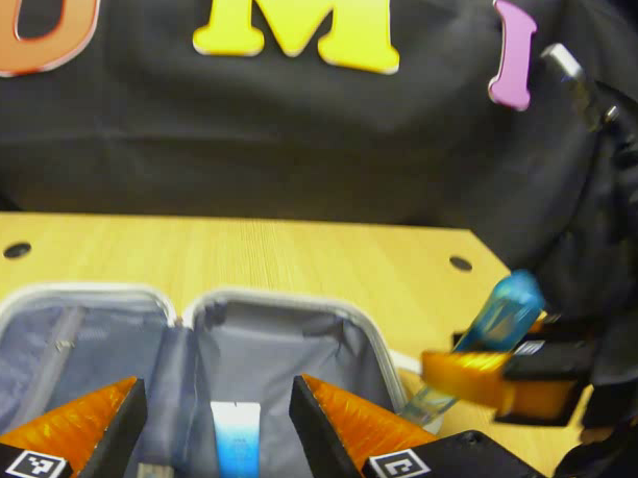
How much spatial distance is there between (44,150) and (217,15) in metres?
0.39

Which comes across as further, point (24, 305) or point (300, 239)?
point (300, 239)

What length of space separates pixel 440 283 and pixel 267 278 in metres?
0.30

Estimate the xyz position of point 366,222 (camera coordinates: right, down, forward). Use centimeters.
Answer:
(9.7, -3.7, 66.0)

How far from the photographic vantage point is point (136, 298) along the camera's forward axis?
29.3 cm

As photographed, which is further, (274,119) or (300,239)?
(300,239)

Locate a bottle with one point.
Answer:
(505, 309)

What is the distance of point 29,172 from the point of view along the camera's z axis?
40.6cm

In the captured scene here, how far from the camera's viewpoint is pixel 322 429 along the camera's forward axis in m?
0.10

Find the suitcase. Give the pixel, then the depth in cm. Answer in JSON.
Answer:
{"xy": [169, 309], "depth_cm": 28.6}

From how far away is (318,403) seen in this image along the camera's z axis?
11.8cm

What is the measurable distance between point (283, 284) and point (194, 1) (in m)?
0.51

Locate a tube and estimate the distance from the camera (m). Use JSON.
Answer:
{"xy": [235, 449], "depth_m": 0.223}

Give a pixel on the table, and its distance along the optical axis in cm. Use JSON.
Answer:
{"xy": [228, 251], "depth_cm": 50.8}

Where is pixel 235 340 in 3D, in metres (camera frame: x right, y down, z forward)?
(-0.086, 0.125, 0.334)

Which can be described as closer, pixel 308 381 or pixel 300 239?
pixel 308 381

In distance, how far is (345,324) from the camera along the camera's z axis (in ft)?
1.20

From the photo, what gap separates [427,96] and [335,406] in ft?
1.93

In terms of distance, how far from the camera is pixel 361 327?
14.02 inches

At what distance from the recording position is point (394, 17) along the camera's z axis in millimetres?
437

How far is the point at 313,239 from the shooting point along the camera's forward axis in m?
0.59
